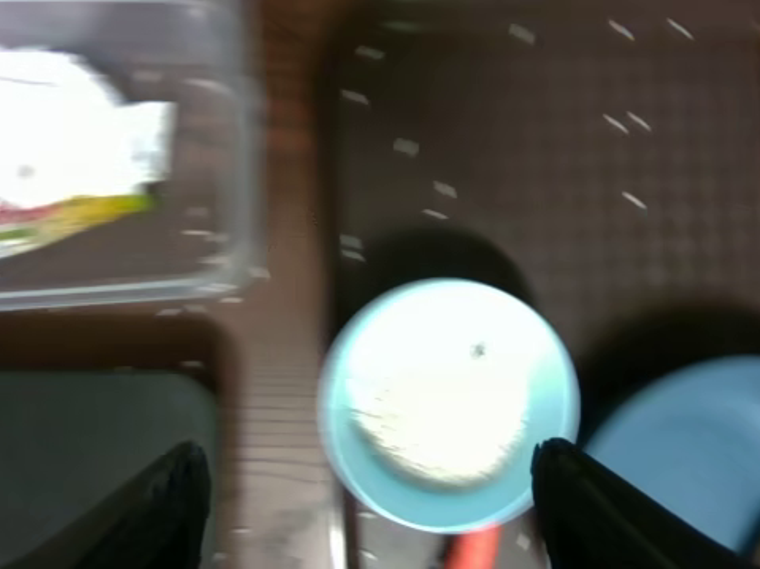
How far to go forward till I'm level with the light-blue cup near x=426, y=316?
16.3 cm
The light-blue cup near x=426, y=316 right of the gripper? Yes or no?
yes
